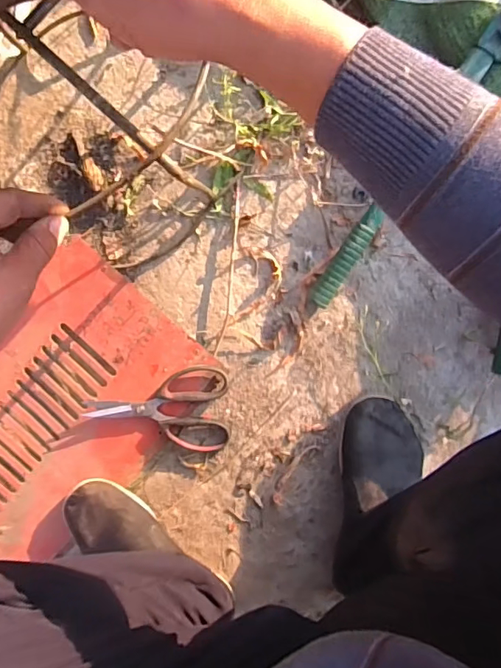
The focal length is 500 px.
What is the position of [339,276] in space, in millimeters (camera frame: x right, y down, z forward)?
(110, -71, 619)

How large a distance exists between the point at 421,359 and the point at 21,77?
63.5 centimetres

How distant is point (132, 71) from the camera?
64.0 cm

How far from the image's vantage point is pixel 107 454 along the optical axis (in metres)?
0.674

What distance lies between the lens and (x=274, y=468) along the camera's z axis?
67.4 centimetres

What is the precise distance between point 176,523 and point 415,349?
39.8cm

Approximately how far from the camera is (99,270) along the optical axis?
2.140 feet

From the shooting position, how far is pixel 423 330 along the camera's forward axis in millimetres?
650

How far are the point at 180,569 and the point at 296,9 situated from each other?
1.843 feet

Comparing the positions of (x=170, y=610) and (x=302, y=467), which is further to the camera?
(x=302, y=467)

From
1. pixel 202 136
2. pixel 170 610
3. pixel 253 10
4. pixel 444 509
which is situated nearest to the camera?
pixel 253 10

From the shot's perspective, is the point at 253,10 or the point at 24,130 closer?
the point at 253,10

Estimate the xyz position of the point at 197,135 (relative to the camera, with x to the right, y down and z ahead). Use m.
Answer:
(-0.068, -0.254, 0.641)

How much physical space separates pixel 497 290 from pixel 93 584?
1.342 ft

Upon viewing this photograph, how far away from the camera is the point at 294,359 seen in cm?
66.0

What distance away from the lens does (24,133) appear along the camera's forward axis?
25.70 inches

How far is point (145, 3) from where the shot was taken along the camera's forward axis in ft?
0.762

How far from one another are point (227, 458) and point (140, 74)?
51.3 centimetres

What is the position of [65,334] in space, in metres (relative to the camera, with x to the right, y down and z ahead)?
(-0.246, 0.000, 0.663)

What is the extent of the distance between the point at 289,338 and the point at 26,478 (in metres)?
0.408

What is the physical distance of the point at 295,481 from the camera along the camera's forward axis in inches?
26.51

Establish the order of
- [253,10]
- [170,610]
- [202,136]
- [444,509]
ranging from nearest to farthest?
[253,10], [444,509], [170,610], [202,136]

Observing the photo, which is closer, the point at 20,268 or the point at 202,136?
the point at 20,268
